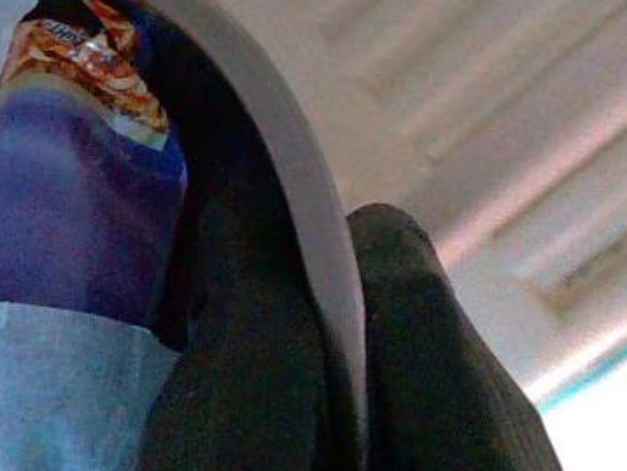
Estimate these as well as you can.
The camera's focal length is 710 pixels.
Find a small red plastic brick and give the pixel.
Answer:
No small red plastic brick in view, so I can't say.
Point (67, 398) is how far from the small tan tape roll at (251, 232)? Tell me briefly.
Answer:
I don't see the small tan tape roll anywhere in the frame.
